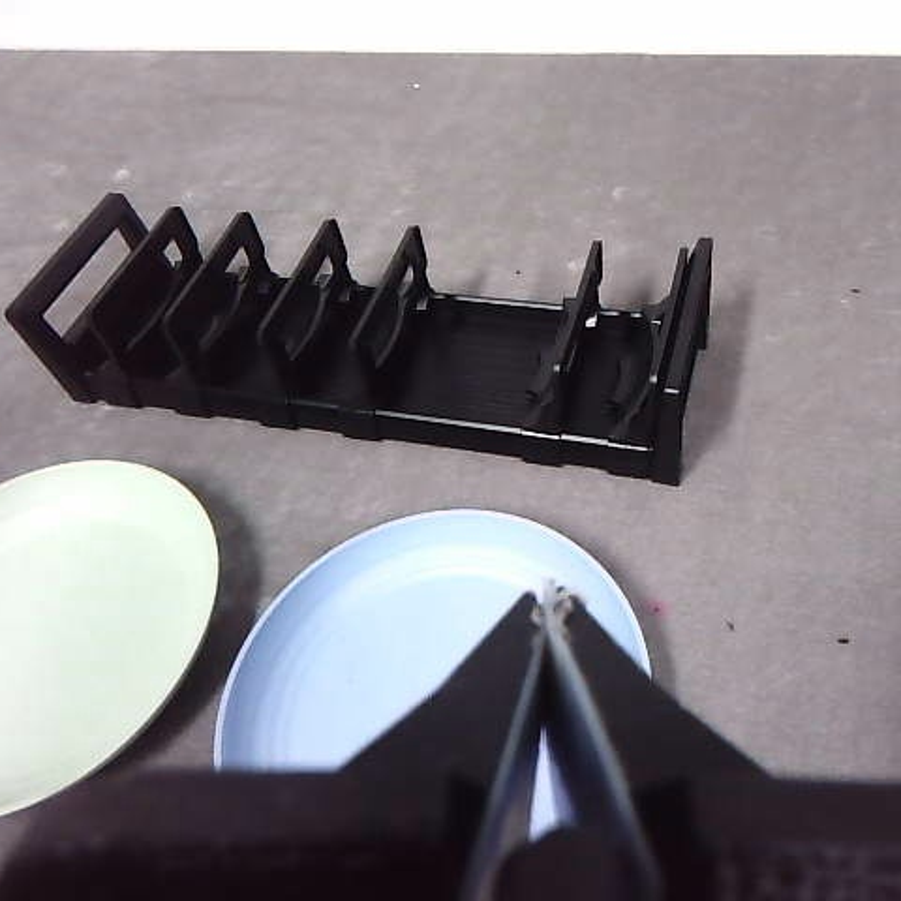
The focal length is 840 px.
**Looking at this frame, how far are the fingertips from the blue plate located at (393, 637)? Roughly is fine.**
approx. 0.32 meters

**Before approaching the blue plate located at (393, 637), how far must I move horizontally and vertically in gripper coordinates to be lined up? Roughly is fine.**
left 0.08 meters, then down 0.17 meters

